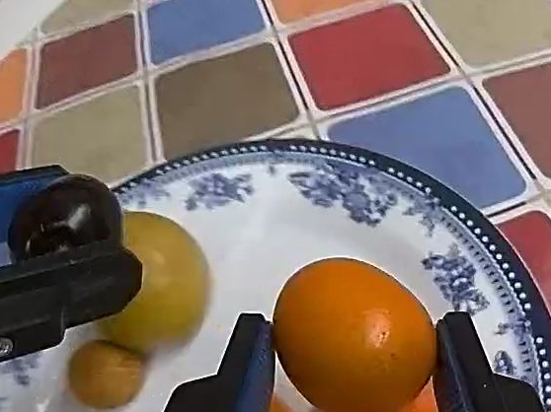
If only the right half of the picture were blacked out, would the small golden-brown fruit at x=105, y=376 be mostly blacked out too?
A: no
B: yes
A
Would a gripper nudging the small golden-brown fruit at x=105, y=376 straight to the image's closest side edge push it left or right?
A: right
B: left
B
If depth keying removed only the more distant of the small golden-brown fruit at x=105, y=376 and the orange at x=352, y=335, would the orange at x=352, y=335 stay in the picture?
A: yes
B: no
A
